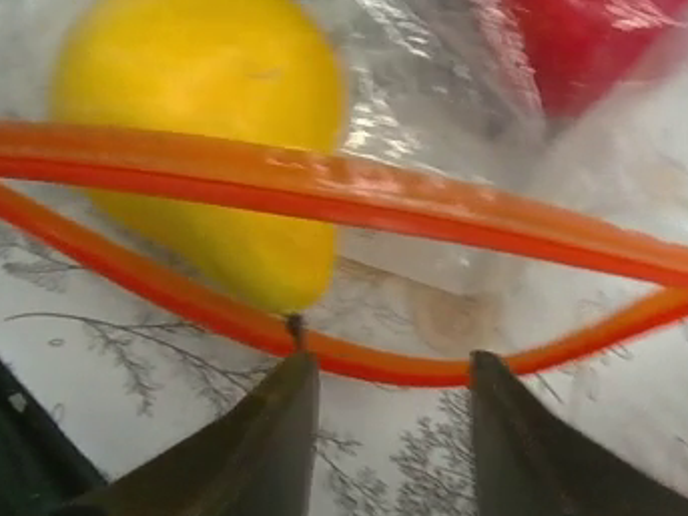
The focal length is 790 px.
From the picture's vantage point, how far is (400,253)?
25.1 cm

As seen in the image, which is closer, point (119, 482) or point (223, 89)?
point (119, 482)

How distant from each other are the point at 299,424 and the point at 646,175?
0.179m

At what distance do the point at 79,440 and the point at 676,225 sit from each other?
0.203 metres

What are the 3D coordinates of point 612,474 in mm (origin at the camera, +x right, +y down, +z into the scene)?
(30, 24, 85)

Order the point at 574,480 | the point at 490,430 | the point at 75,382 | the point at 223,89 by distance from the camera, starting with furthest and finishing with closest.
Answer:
1. the point at 75,382
2. the point at 223,89
3. the point at 490,430
4. the point at 574,480

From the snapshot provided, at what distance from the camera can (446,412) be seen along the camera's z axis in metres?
0.249

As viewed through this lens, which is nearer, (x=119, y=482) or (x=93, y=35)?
(x=119, y=482)

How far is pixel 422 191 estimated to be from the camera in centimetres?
14.7

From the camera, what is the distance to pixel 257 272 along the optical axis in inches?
6.11

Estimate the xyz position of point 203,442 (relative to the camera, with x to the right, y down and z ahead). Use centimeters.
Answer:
(-1.7, 2.3, 9.9)

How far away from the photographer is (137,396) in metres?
0.246

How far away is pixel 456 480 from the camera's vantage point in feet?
0.812

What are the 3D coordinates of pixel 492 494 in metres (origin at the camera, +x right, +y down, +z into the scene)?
(0.022, 0.035, 0.113)

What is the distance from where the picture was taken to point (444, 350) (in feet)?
0.821

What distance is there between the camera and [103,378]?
24.6 centimetres

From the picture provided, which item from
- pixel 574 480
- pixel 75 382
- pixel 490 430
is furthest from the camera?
pixel 75 382

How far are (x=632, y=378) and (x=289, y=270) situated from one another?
148mm

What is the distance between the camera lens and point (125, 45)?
0.146 m

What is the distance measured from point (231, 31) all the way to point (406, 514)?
0.162 m

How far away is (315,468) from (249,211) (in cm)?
12.3

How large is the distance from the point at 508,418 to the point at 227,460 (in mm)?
38

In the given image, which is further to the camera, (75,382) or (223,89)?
(75,382)
